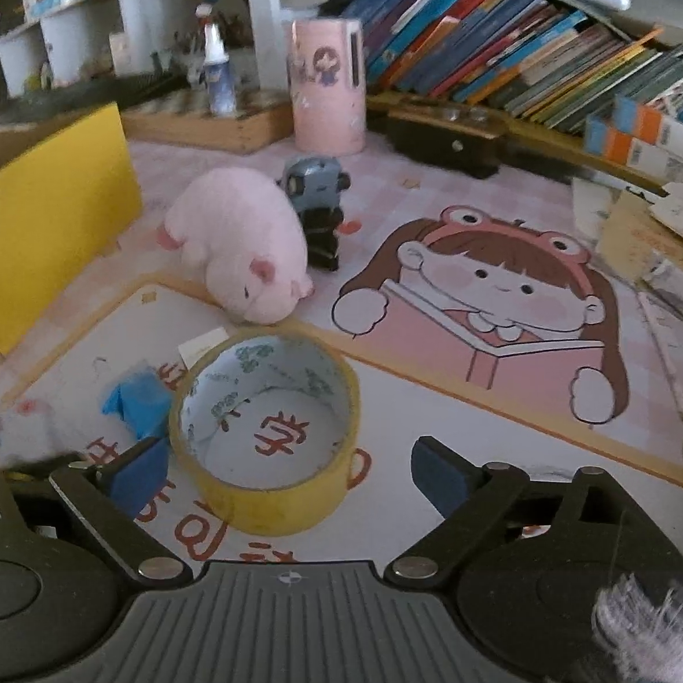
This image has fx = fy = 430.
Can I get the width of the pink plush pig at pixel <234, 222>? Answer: approx. 2.8 in
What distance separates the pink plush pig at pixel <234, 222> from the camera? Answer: approx. 9.6 in
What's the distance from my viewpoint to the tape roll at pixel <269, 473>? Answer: approx. 7.9 in
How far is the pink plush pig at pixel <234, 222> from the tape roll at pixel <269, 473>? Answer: approx. 5.5 in
